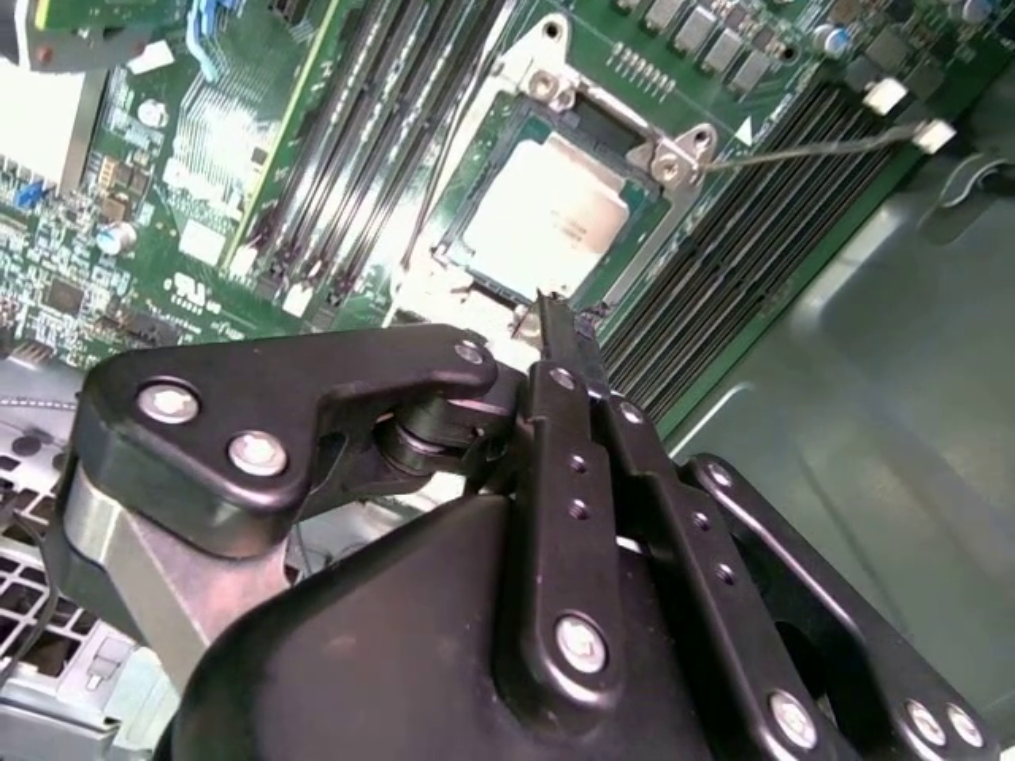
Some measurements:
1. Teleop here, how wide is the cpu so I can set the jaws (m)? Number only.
0.042
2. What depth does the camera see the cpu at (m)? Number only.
0.198
